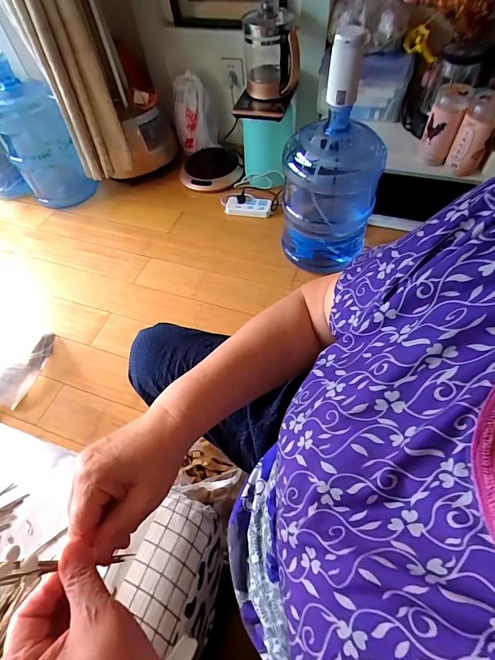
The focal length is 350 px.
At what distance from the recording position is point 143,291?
1.128 meters

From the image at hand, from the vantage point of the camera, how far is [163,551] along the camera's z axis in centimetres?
40.2

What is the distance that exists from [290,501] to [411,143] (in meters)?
1.143

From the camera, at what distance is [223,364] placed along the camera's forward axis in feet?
1.073

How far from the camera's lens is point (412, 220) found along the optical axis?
1.177 meters

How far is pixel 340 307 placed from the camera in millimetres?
316

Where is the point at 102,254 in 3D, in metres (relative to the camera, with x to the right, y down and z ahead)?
(-0.523, -0.272, 1.256)

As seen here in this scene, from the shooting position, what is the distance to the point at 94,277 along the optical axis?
1.198 m

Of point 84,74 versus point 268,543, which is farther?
point 84,74

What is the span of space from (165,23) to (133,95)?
264mm

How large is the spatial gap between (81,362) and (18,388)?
0.167 metres

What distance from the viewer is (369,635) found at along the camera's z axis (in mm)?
172

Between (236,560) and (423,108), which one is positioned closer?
(236,560)

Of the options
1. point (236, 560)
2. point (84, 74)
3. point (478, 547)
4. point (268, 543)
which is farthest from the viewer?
point (84, 74)

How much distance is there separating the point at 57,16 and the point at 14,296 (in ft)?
2.821

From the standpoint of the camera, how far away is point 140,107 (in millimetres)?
1335

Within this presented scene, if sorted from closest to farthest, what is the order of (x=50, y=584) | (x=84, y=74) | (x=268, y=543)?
(x=50, y=584)
(x=268, y=543)
(x=84, y=74)

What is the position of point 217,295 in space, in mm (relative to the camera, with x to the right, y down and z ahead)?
(-94, -111, 1111)

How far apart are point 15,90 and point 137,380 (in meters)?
1.287

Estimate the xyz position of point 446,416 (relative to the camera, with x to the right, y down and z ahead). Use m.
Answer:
(0.108, 0.047, 0.189)

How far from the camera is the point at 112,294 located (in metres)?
1.145

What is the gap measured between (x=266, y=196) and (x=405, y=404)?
1.279 m
